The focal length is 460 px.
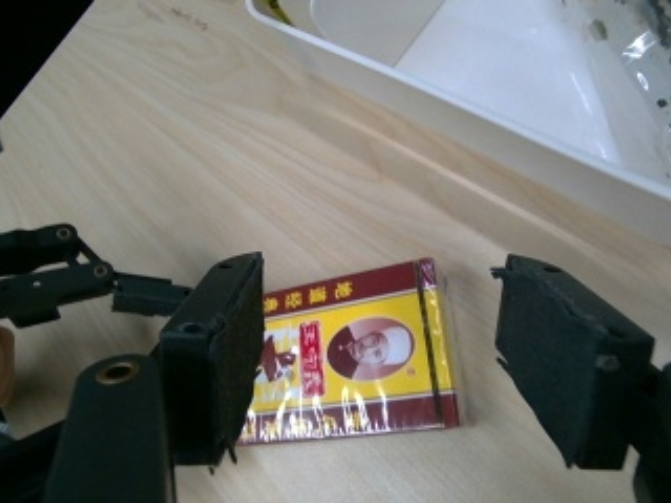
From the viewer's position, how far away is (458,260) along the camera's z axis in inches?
7.27

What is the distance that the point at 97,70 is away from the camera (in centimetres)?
35.5

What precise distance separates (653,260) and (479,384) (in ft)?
0.242

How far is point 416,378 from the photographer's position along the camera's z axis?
0.154m

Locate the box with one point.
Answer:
(355, 351)

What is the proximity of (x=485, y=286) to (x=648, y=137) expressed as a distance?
7.4 cm

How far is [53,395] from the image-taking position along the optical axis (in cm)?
25.7

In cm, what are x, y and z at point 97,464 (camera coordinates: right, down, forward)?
(-2.6, 2.4, 5.0)

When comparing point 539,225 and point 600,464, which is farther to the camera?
point 539,225

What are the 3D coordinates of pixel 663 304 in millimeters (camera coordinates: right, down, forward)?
(109, 18, 150)

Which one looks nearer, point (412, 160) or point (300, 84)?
point (412, 160)

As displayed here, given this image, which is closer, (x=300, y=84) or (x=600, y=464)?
(x=600, y=464)

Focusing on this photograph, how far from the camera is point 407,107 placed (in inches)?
7.44

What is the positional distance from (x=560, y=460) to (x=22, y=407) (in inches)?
11.16

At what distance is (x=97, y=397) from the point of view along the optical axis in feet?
0.199

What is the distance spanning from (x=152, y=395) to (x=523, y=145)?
13.0 centimetres

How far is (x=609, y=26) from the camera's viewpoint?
0.158 meters

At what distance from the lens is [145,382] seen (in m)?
0.063
